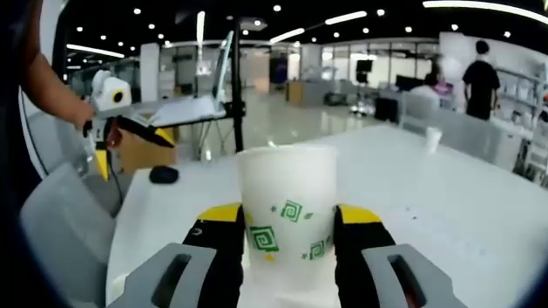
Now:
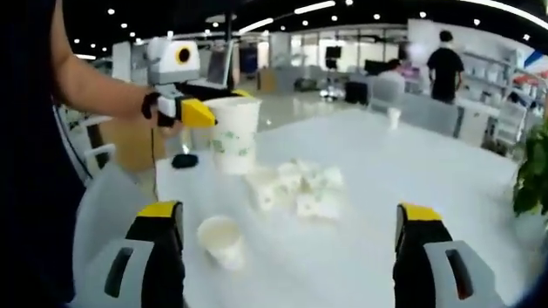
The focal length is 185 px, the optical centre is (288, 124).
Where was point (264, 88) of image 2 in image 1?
[293, 100]
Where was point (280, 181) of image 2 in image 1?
hidden
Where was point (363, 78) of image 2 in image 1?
[394, 94]
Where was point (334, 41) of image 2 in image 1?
[365, 55]
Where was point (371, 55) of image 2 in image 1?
[402, 70]
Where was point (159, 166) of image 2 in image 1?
[137, 178]
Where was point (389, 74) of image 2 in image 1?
[421, 90]
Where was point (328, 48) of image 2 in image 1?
[358, 62]
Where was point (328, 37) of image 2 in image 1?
[360, 50]
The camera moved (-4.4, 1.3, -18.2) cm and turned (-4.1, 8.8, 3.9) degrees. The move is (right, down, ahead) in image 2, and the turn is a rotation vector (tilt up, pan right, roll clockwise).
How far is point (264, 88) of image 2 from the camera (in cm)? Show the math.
In image 1: (293, 100)
Lens distortion: small
Without the rotation = (293, 100) rotated by (4.1, -8.8, -3.9) degrees = (262, 87)
Shift in x = 262 - 264 = -2 px, too small to triangulate
Depth ~ 567.0 cm
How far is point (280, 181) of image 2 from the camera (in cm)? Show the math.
In image 1: hidden, so can't triangulate
Depth ~ 38.7 cm
